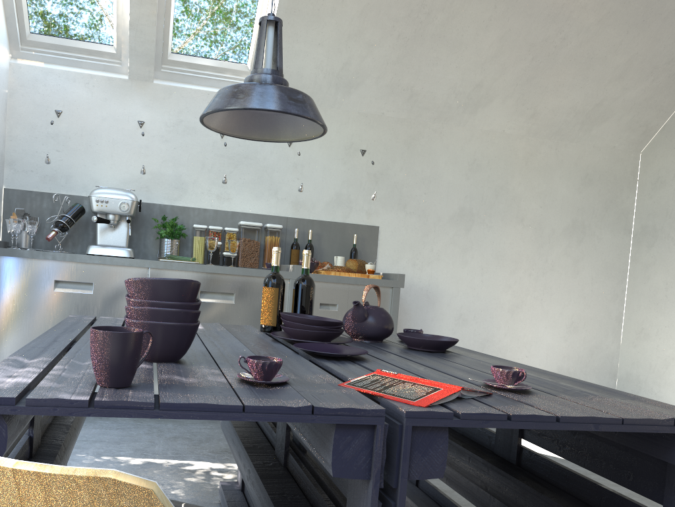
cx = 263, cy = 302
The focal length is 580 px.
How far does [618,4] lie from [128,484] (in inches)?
194

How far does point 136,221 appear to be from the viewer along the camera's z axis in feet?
14.1

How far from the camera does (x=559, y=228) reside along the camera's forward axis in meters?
5.02

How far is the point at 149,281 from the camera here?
53.7 inches

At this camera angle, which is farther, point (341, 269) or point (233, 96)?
point (341, 269)

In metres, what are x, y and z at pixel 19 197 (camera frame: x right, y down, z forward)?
(-1.76, -0.76, 4.12)

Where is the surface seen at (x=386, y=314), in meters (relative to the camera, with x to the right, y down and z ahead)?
(0.48, 0.05, 2.30)

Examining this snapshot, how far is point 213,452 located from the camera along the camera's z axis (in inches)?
128

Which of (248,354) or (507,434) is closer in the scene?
(248,354)

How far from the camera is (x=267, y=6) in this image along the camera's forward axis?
4.02 metres

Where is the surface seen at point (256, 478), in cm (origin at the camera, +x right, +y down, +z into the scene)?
(-4, 53, 173)

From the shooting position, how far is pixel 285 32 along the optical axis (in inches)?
159

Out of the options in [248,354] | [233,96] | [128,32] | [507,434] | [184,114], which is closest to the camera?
[248,354]

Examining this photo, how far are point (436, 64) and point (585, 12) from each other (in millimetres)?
1057

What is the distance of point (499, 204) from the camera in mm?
4885

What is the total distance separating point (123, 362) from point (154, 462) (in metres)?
2.07

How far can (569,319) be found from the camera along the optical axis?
509 centimetres

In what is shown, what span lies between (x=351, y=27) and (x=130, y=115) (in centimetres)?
171

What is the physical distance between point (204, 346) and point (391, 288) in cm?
263

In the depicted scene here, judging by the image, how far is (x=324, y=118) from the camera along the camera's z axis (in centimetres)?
454

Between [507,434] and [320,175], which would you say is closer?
[507,434]

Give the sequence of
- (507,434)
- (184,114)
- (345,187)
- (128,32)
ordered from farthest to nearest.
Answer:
(345,187)
(184,114)
(128,32)
(507,434)

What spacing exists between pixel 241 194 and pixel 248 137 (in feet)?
7.62
